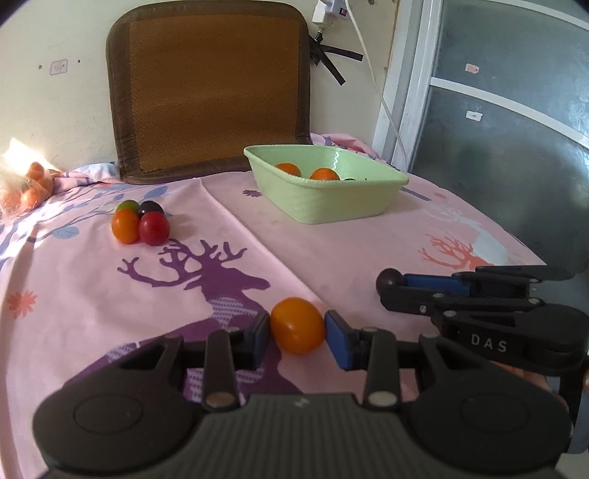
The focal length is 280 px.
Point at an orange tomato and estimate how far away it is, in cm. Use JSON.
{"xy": [297, 326], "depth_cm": 13.7}
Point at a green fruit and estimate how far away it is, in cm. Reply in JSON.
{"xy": [131, 205], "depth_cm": 23.0}
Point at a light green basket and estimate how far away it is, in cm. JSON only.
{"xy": [311, 202], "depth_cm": 26.6}
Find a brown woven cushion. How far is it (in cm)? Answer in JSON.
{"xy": [207, 80], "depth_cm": 38.9}
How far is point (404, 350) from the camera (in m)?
0.092
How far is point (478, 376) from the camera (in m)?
0.060
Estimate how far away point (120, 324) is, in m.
0.145
